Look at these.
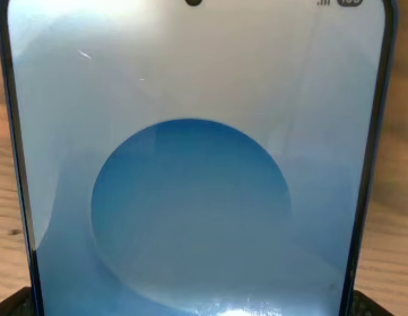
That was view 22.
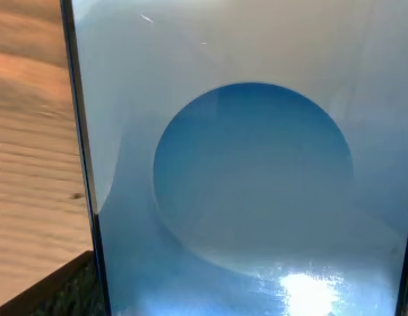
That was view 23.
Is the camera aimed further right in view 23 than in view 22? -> No
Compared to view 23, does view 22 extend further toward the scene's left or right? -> Right
